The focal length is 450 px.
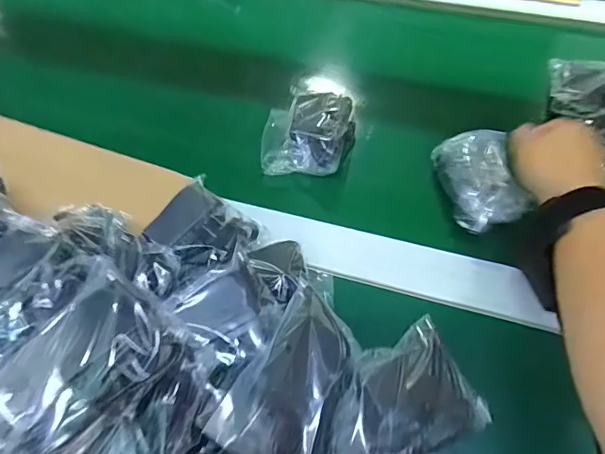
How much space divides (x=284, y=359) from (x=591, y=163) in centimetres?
27.6

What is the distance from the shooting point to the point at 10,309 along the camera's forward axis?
0.265 meters

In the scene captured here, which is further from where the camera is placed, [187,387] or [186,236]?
[186,236]

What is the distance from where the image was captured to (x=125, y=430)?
0.264 m

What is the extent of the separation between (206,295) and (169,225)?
10.6cm

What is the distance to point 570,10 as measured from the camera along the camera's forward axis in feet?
1.982

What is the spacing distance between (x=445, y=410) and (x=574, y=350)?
8.9cm

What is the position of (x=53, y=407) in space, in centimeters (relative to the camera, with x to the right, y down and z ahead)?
(-13.2, 9.6, 23.8)

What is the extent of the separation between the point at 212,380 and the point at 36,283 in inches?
5.01

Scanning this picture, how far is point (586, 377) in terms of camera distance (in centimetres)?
26.7

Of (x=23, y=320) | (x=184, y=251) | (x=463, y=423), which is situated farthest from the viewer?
(x=184, y=251)

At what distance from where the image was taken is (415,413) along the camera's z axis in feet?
0.988

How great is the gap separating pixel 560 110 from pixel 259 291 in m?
0.382

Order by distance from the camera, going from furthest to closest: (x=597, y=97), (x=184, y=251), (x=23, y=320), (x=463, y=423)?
(x=597, y=97) > (x=184, y=251) > (x=463, y=423) > (x=23, y=320)

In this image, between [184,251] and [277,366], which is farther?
[184,251]

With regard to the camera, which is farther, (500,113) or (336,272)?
(500,113)

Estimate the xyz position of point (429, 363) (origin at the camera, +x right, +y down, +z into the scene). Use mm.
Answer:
(94, 101, 334)

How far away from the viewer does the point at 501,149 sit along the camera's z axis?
1.429ft

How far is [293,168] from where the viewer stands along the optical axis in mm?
486

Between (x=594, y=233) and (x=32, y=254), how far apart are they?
1.197 ft

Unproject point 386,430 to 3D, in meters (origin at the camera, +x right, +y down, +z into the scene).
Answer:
(0.054, 0.132, 0.292)

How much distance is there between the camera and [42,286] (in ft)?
0.905

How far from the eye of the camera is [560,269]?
0.313 meters
